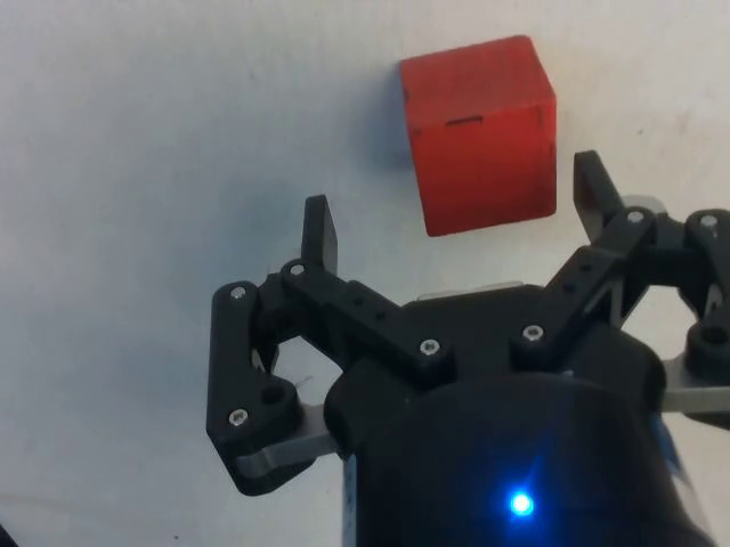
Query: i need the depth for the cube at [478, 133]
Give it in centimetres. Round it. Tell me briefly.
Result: The cube at [478, 133] is at a depth of 23 cm.
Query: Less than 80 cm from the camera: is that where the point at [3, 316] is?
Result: Yes
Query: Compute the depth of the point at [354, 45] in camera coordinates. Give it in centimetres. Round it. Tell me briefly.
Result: The camera sees the point at [354, 45] at a depth of 26 cm.
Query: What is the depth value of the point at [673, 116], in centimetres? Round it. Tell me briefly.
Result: The estimated depth of the point at [673, 116] from the camera is 29 cm.
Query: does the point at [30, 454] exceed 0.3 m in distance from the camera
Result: Yes
